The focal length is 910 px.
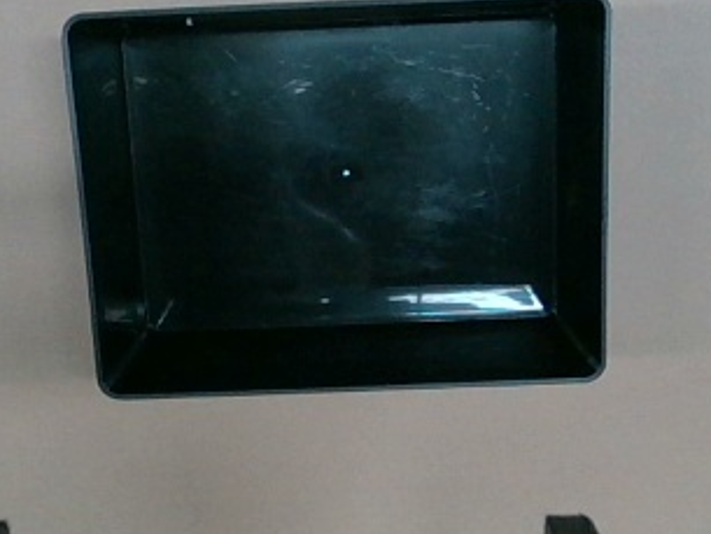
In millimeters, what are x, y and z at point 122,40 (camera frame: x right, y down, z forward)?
(-159, -154, 603)

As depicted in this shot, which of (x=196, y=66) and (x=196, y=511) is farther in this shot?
(x=196, y=511)

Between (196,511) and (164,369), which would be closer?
(164,369)

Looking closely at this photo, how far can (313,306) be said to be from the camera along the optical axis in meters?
0.665

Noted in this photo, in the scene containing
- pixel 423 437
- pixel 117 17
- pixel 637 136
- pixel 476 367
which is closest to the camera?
pixel 117 17

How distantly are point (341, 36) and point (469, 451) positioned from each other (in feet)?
1.059

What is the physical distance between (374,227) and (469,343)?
10.7 cm

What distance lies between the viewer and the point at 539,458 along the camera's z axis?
0.695 meters

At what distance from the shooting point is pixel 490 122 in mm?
628

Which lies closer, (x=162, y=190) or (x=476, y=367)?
(x=476, y=367)

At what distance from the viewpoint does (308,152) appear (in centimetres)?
63.5

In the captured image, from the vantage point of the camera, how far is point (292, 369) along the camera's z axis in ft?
1.975

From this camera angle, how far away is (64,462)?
70.0 cm

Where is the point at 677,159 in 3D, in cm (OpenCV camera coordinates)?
(22.6, -7.6, 63.4)

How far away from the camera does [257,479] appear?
0.702 metres

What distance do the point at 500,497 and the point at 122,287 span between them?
32.6 centimetres

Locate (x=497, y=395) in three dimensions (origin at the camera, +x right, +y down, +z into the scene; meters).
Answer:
(0.106, 0.095, 0.682)

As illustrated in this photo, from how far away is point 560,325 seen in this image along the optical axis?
641 millimetres

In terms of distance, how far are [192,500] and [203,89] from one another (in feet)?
1.034

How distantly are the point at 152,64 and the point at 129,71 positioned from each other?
0.017 m

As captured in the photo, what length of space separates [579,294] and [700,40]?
194 millimetres

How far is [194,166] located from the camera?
0.638 meters

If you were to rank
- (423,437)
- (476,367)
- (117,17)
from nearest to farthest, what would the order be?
(117,17)
(476,367)
(423,437)
